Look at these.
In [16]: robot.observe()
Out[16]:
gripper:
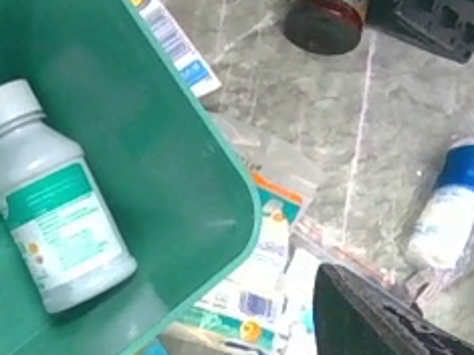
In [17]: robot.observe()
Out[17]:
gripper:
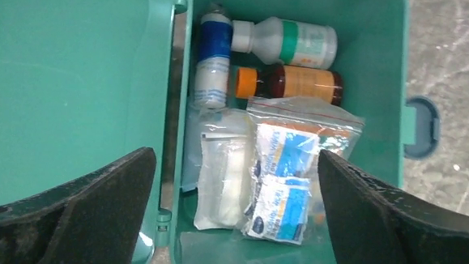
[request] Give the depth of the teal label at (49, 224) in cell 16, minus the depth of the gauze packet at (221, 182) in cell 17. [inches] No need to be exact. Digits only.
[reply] 2
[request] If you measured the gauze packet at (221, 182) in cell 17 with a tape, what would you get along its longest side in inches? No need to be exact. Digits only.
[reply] 4
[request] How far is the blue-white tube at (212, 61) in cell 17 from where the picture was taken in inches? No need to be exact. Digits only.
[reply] 11
